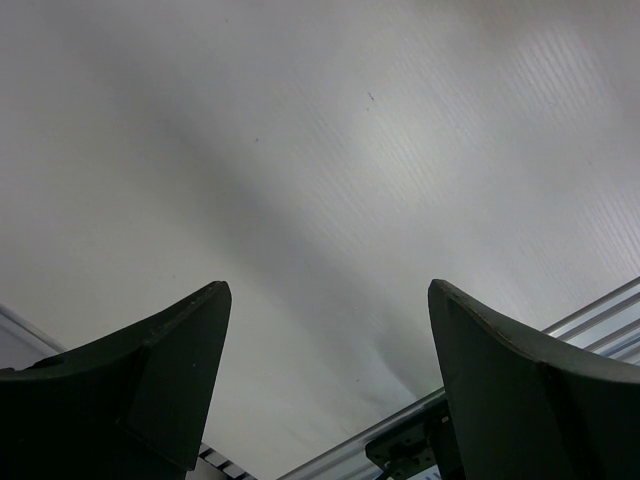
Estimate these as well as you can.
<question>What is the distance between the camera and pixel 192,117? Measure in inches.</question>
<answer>10.7</answer>
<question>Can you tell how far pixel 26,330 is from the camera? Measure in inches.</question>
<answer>13.8</answer>
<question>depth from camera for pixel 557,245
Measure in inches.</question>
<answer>12.9</answer>
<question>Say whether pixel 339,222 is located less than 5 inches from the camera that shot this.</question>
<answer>No</answer>
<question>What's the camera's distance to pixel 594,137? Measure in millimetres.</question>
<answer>287</answer>
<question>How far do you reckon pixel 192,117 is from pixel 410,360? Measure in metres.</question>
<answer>0.289</answer>
